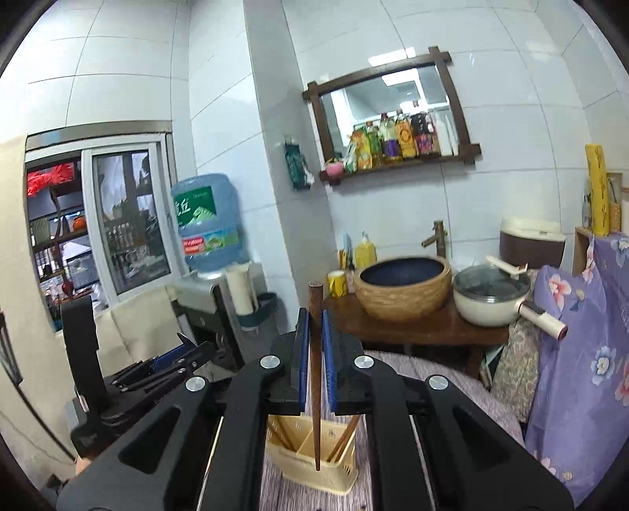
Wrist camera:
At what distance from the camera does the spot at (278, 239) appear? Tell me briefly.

About 0.950 m.

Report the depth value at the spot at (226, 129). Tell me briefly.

Around 0.933 m.

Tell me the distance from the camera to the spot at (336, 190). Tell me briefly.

Roughly 1.198 m from the viewpoint.

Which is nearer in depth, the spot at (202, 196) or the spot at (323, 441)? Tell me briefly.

The nearer one is the spot at (323, 441).

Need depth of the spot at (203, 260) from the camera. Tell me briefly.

Close to 0.888 m.

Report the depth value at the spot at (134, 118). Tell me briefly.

The spot at (134, 118) sits about 0.772 m away.

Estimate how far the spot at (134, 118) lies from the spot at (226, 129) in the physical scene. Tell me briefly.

Best guess: 0.498 m.

